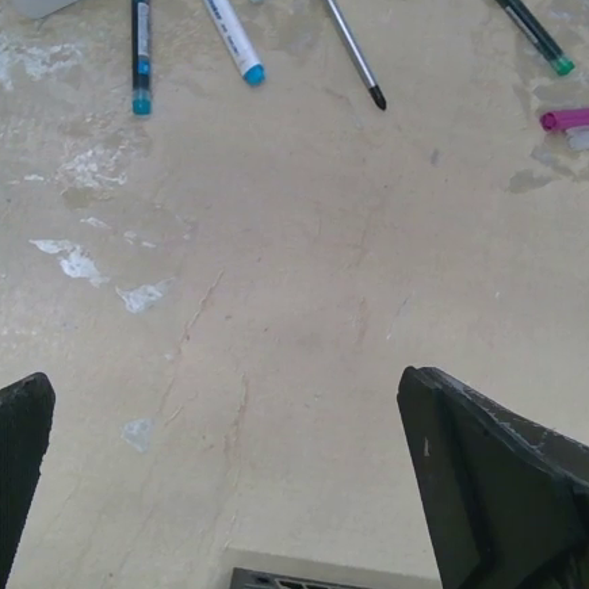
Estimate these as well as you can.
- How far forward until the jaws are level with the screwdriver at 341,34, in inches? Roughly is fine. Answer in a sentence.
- The remaining forward travel before the fingers are even with the screwdriver at 341,34 is 10 in.
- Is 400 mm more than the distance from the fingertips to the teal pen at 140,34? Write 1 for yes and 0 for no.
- 1
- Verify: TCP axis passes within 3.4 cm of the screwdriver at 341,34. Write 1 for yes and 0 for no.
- 0
